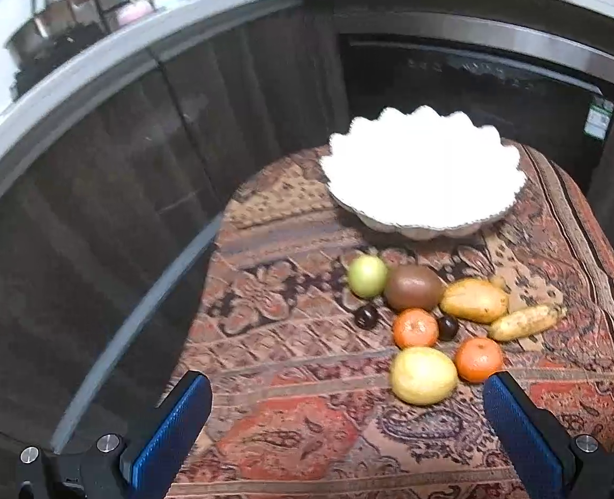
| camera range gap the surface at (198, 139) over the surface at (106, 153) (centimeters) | 12.7 |
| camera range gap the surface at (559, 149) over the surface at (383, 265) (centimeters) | 13.9 |
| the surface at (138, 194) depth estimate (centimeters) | 46.3 |
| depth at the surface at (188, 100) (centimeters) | 47.6 |
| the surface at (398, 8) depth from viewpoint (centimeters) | 50.1 |
